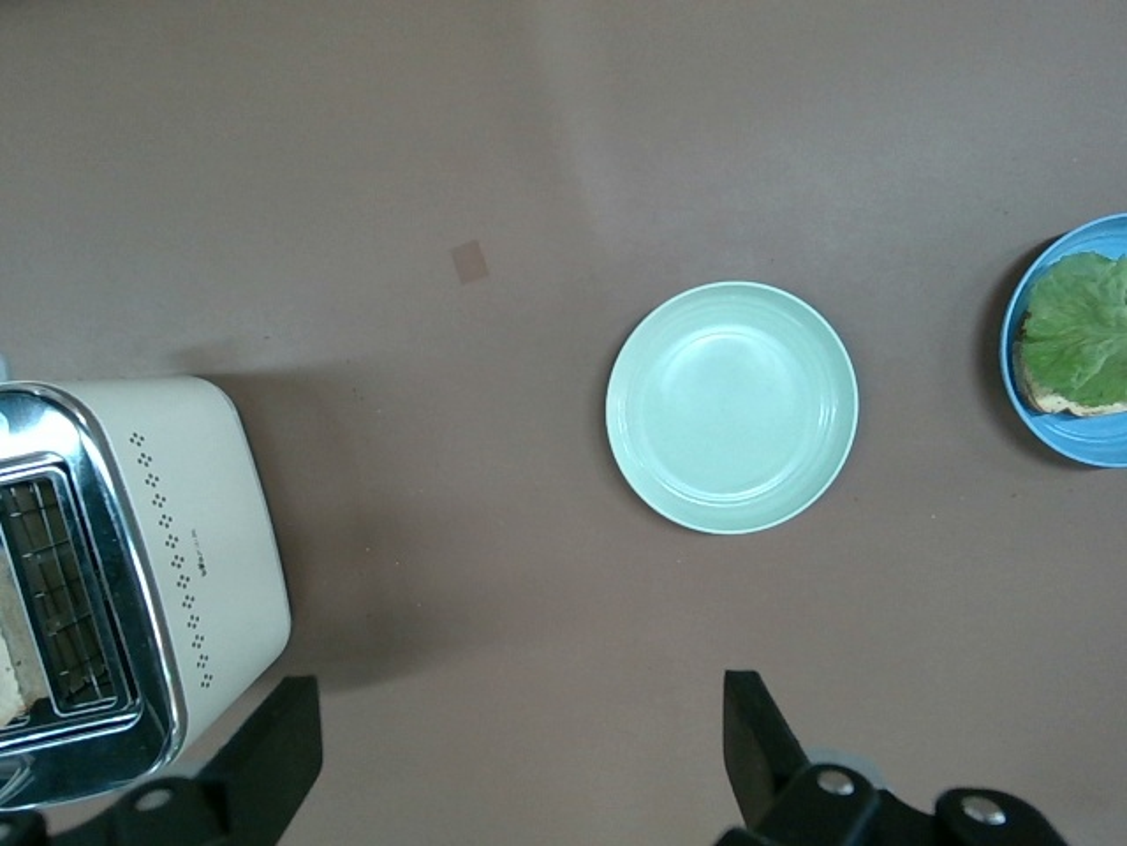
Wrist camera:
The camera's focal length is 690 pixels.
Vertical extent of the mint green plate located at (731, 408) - 0.017 metres
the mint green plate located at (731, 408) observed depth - 0.551 metres
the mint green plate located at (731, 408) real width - 0.198 metres
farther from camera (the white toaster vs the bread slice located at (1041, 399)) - The bread slice
